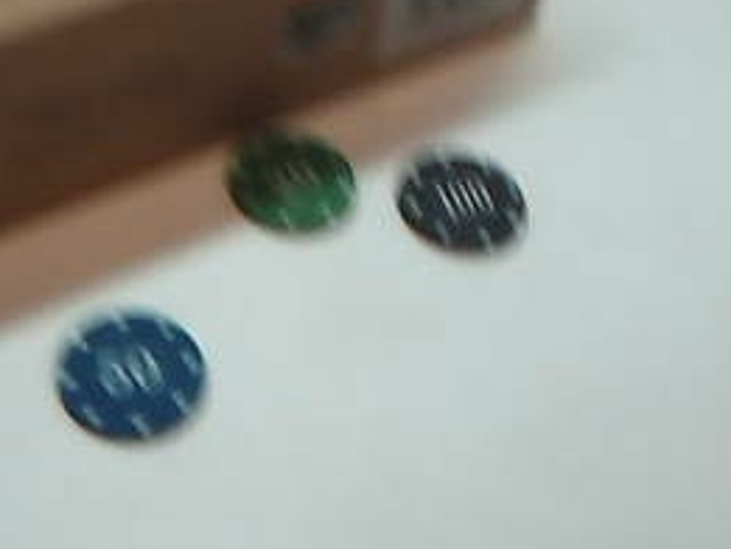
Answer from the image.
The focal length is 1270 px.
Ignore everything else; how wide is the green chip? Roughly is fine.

4 cm

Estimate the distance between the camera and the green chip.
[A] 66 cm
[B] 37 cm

[B]

